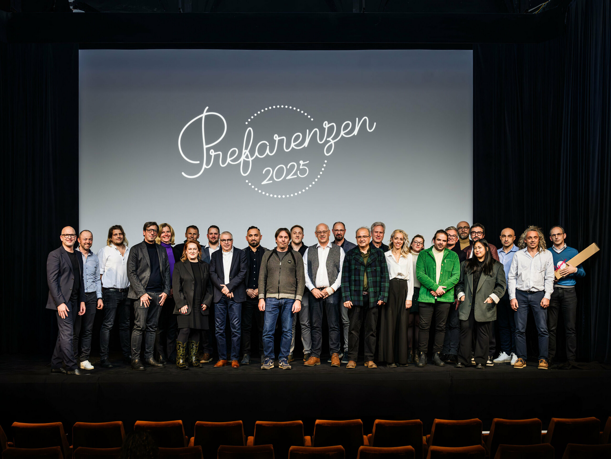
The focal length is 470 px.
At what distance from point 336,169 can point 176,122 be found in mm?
2221

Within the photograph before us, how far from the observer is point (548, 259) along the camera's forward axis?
485 centimetres

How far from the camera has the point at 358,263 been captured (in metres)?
4.79

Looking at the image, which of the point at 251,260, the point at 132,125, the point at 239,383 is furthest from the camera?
the point at 132,125

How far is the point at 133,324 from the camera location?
558cm

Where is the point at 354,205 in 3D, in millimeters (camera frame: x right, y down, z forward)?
(655, -320, 6297)

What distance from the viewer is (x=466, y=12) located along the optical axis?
20.1 feet

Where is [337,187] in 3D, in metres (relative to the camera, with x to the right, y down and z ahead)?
(0.43, -0.55, 6.31)

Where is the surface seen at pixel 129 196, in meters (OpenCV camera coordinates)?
(-2.32, -0.43, 6.25)

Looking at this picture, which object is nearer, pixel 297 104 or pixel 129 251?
pixel 129 251

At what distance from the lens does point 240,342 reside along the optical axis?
5207mm

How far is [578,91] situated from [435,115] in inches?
65.9

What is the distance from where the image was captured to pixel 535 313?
490cm

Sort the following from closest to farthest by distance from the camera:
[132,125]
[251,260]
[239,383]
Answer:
[239,383]
[251,260]
[132,125]

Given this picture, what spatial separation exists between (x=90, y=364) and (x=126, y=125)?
3154mm

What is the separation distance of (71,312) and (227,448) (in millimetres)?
2748

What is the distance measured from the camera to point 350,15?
18.2 ft

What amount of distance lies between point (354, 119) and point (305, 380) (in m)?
3.54

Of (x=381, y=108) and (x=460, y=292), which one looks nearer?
(x=460, y=292)

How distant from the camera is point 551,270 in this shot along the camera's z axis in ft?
15.8

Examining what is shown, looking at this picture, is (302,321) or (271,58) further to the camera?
(271,58)

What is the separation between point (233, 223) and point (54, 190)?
2.30 metres

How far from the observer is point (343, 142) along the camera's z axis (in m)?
6.35
